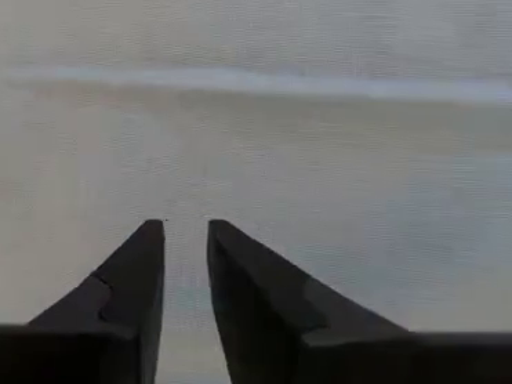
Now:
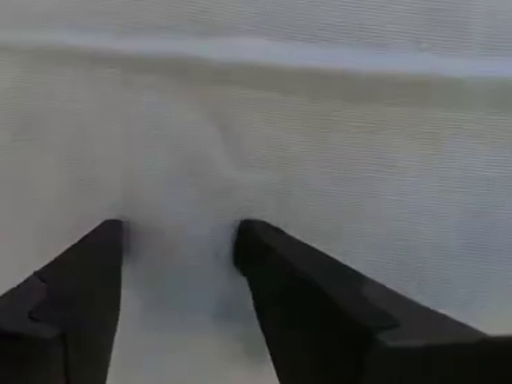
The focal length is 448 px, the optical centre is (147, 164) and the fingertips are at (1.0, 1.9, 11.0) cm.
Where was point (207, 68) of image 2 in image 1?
[186, 95]
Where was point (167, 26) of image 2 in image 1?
[155, 63]
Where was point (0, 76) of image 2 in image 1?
[29, 105]
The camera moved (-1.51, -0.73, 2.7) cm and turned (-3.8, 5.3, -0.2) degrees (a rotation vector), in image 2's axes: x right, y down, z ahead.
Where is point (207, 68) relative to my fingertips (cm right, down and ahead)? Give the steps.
In image 1: (186, 95)
Lens distortion: small
Without the rotation = (186, 95) rotated by (3.8, -5.3, 0.2) degrees = (145, 65)
Shift in x = 145 - 207 = -62 px
Pixels from centre = 145 - 147 = -2 px
Depth = (focal length * move right - pixels from centre * move ahead) / shift = (448 * (-1.51) - (-2) * 2.7) / (-62) = (-676.48 - (-5.4)) / (-62) = -671.08 / (-62) = 10.8 cm
Right of the camera = (x - centre x) * depth / focal length = (207 - 147) * 10.8 / 448 = 1.4 cm
Down from the camera = (y - centre y) * depth / focal length = (68 - 164) * 10.8 / 448 = -2.3 cm
Offset = (right, down, depth) - fingertips = (1.4, -2.3, 10.8) - (1.0, 1.9, 11.0) = (0.4, -4.2, -0.2) cm
Is that point where the fingertips would close? no
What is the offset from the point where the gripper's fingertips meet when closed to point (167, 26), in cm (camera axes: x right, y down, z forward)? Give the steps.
In image 1: (155, 63)
Lens distortion: small
Without the rotation = (155, 63) rotated by (3.8, -5.3, 0.2) degrees = (114, 31)
Shift in x = 114 - 167 = -53 px
Pixels from centre = 114 - 147 = -33 px
Depth = (focal length * move right - pixels from centre * move ahead) / shift = (448 * (-1.51) - (-33) * 2.7) / (-53) = (-676.48 - (-89.1)) / (-53) = -587.38 / (-53) = 11.1 cm
Right of the camera = (x - centre x) * depth / focal length = (167 - 147) * 11.1 / 448 = 0.5 cm
Down from the camera = (y - centre y) * depth / focal length = (26 - 164) * 11.1 / 448 = -3.4 cm
Offset = (right, down, depth) - fingertips = (0.5, -3.4, 11.1) - (1.0, 1.9, 11.0) = (-0.5, -5.3, 0.1) cm
Is that point where the fingertips would close? no
